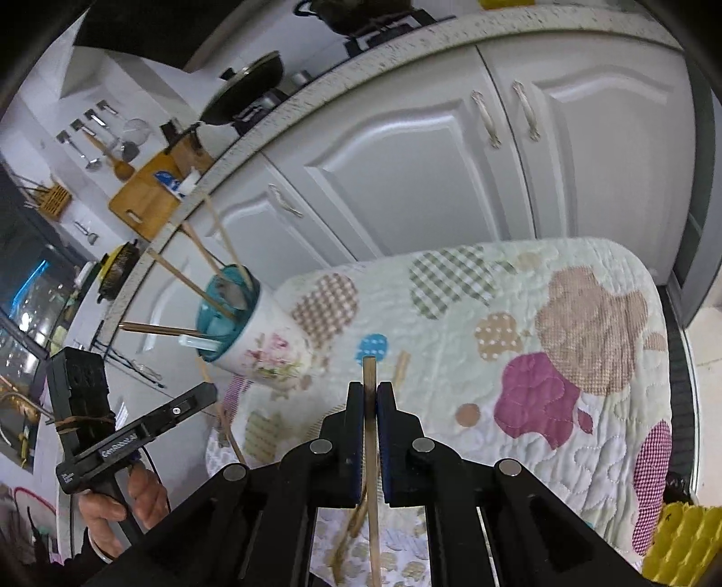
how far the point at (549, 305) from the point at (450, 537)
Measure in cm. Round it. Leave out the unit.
24
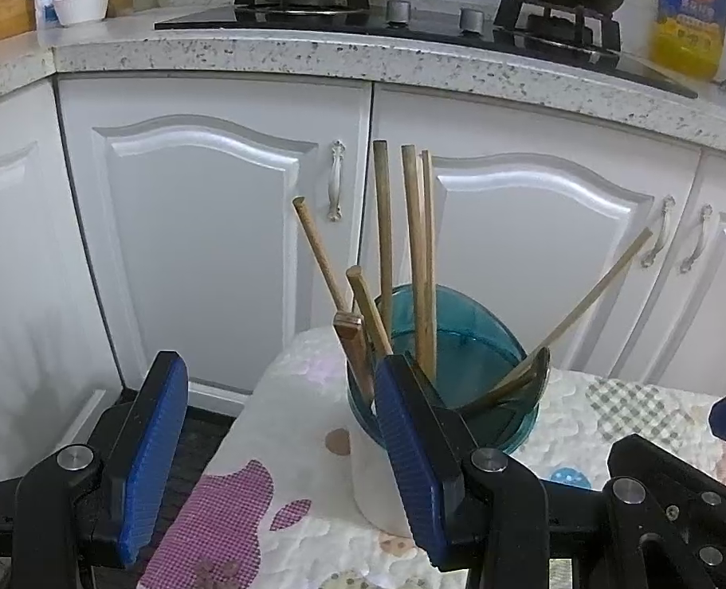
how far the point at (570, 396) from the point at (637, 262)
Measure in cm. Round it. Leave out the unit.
29
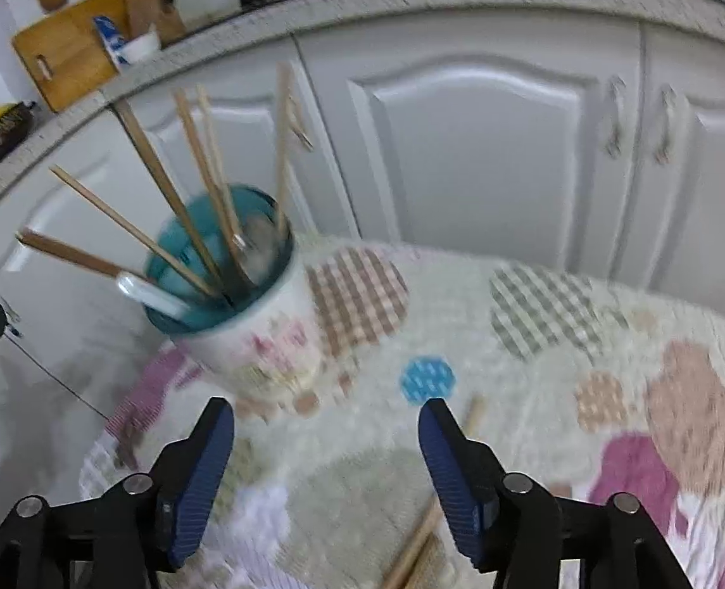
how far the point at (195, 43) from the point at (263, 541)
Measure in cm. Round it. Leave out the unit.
61
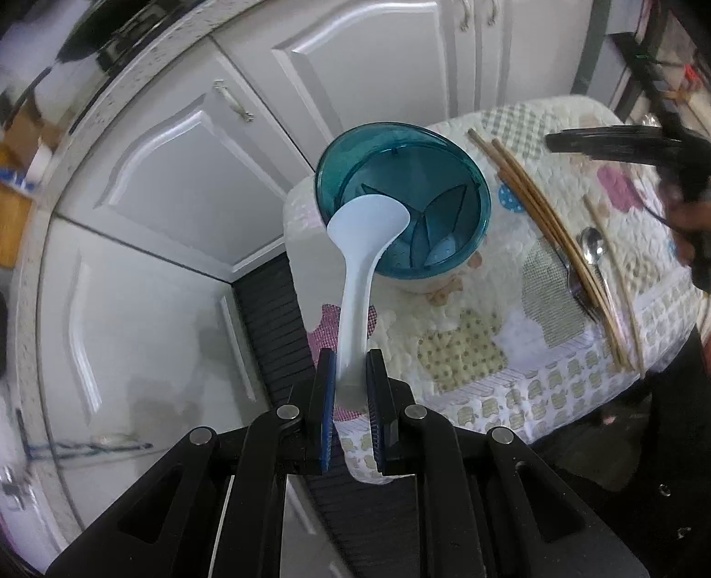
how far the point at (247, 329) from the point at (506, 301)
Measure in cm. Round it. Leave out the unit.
81
